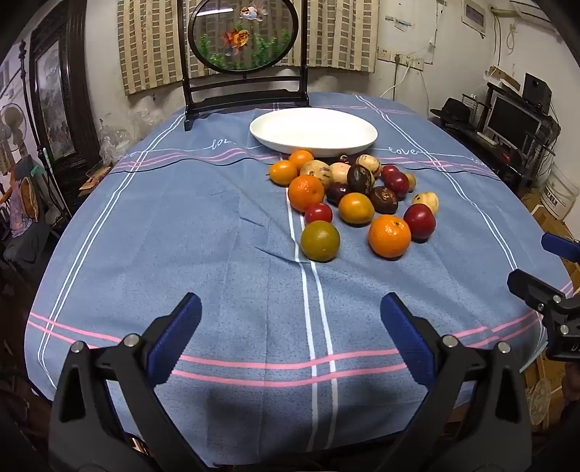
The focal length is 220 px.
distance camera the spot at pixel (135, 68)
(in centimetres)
Approximately 78.6 centimetres
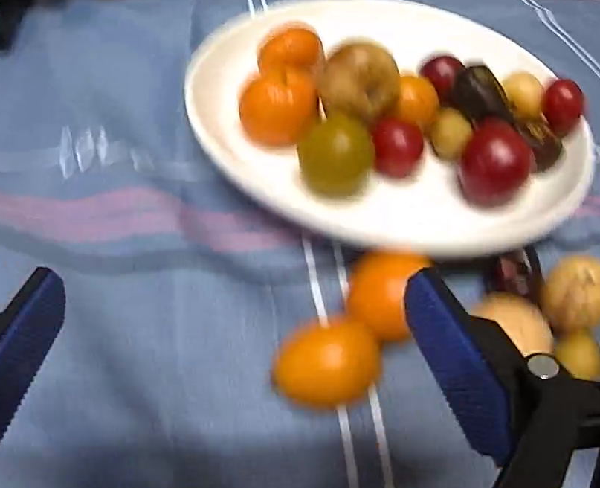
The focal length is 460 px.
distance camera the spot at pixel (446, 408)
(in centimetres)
Approximately 17.7 centimetres
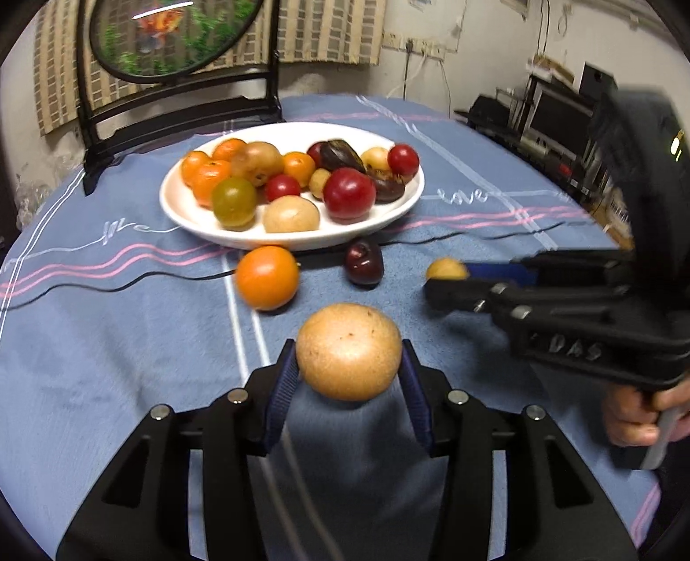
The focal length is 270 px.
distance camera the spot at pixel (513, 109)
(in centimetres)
Approximately 101.8 centimetres
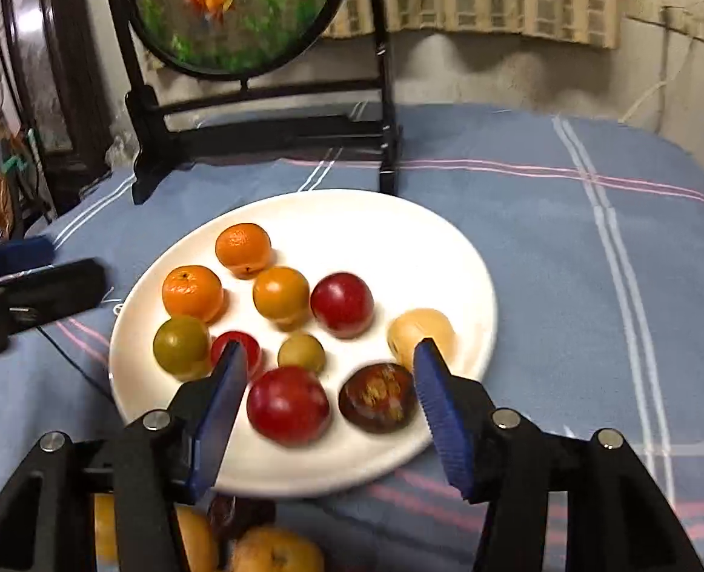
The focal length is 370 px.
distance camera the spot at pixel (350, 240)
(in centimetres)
Approximately 30.0 centimetres
